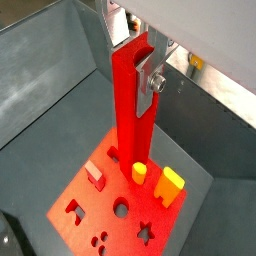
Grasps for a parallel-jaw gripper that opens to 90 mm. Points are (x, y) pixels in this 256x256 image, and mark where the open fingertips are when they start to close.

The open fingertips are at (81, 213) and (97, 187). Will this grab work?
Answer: No

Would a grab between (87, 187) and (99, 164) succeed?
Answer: Yes

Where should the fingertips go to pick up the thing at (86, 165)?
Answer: [[88, 185], [100, 169]]

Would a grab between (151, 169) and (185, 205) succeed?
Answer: Yes

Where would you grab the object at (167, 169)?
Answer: [[161, 202], [176, 169]]

